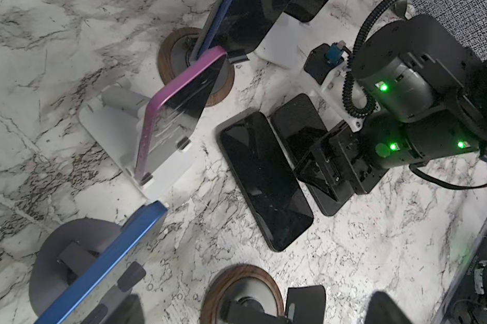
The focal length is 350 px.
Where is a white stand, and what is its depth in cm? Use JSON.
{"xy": [109, 113], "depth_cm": 33.9}
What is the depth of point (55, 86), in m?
0.333
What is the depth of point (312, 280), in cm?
41.2
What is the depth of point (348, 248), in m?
0.451
